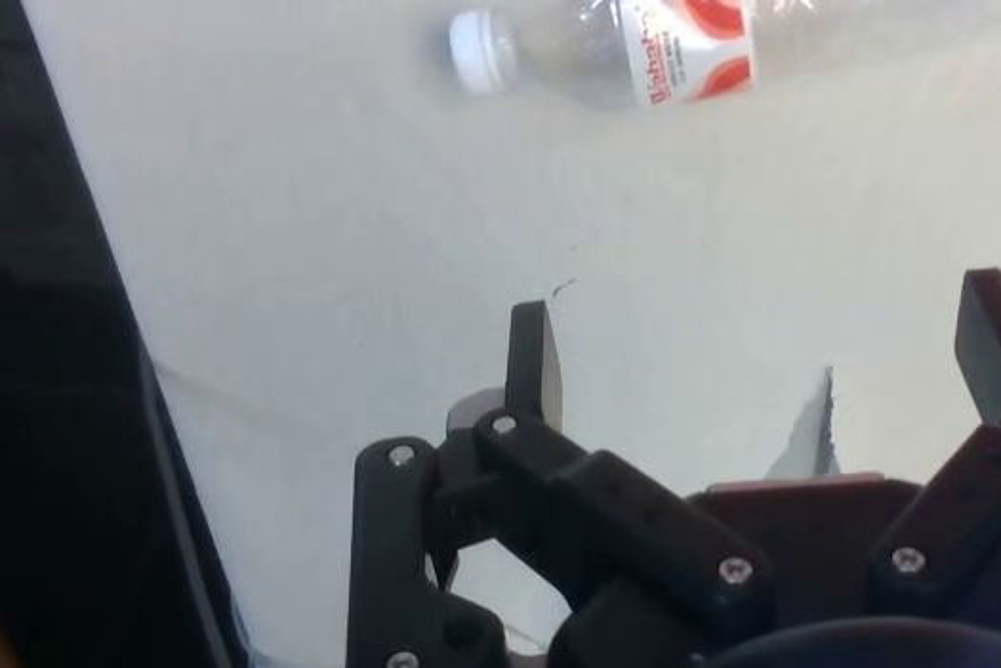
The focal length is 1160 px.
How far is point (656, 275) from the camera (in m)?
0.600
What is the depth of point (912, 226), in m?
0.578
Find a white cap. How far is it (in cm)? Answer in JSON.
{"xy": [481, 42], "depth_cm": 47.3}
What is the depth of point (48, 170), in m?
1.377
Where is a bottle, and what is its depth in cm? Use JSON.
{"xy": [612, 52], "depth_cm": 45.8}
